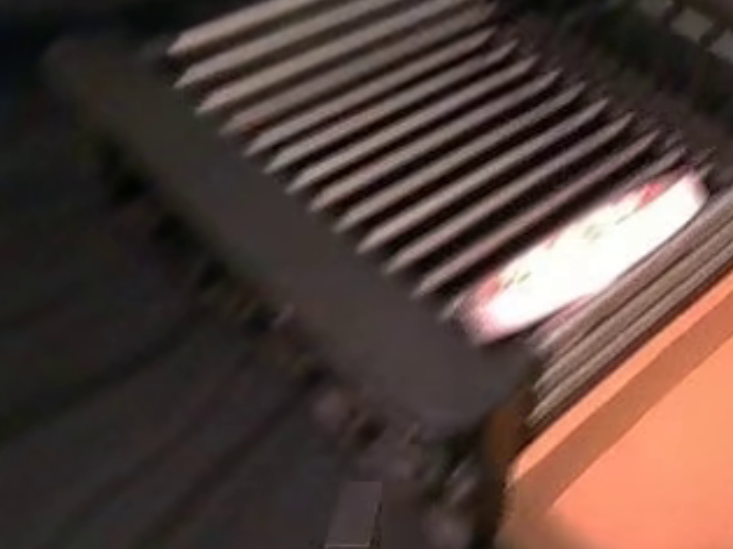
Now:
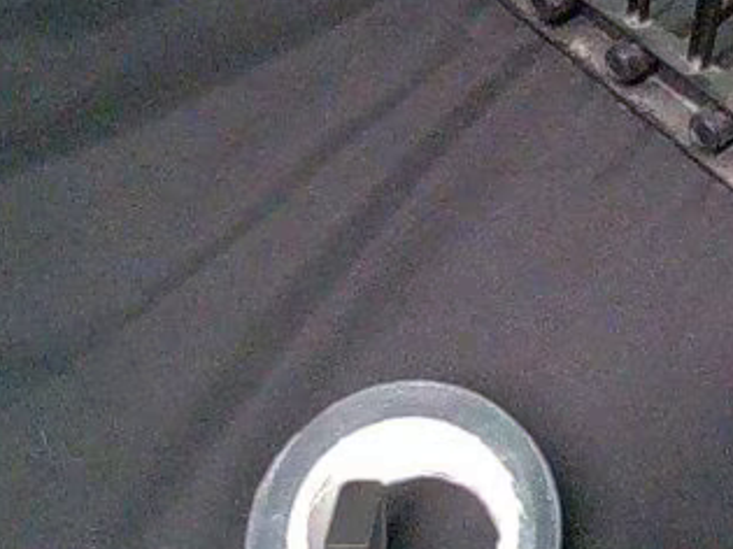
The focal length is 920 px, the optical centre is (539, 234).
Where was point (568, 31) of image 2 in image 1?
[317, 394]
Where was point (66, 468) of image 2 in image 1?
out of view
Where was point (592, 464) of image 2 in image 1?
out of view
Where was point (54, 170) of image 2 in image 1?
out of view
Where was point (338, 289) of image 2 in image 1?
out of view
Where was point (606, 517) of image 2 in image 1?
out of view
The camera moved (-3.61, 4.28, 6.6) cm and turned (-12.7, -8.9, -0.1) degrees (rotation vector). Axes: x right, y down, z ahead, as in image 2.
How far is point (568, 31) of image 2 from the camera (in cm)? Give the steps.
Match in image 1: (317, 394)
Lens distortion: small
With the camera's turn undone = (317, 394) rotated by (12.7, 8.9, 0.1) degrees = (466, 186)
Shift in y = 186 − 31 = 155 px
Pixels from centre = 186 − 234 = -48 px
Depth = (focal length × move down − pixels from centre × move ahead) / shift = (920 × 4.28 − (-48) × 6.6) / 155 = (3937.6 − (-316.8)) / 155 = 4254.4 / 155 = 27.4 cm
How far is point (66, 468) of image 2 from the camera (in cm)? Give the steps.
Match in image 1: out of view, so can't triangulate
Estimated depth ≈ 20.6 cm
